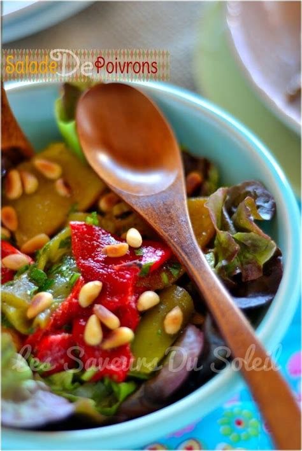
- Can you tell how far the spoon handle at x=238, y=336 is from the camera? Reply in plain English.
- The range from the camera to the spoon handle at x=238, y=336 is 257 millimetres.
- What's the actual width across the pine nut at x=118, y=338? Reply in plain English.
- The true width of the pine nut at x=118, y=338 is 6 millimetres.
- how wide would u say the roasted red pepper strip at x=108, y=297 is
Reply in plain English.
- Measured across, the roasted red pepper strip at x=108, y=297 comes to 26 millimetres.
- What size is the pine nut at x=118, y=338 along its longest edge? Reply in plain English.
- Judging from the image, the pine nut at x=118, y=338 is about 12 millimetres long.
- Let me know the depth of the pine nut at x=118, y=338. Reply in plain English.
- The pine nut at x=118, y=338 lies at roughly 269 millimetres from the camera.
- How far is the wooden spoon at x=162, y=205 away from the green lettuce leaf at x=244, y=242? Reply in plain English.
- The vector from the wooden spoon at x=162, y=205 to the green lettuce leaf at x=244, y=242 has a length of 37 millimetres.
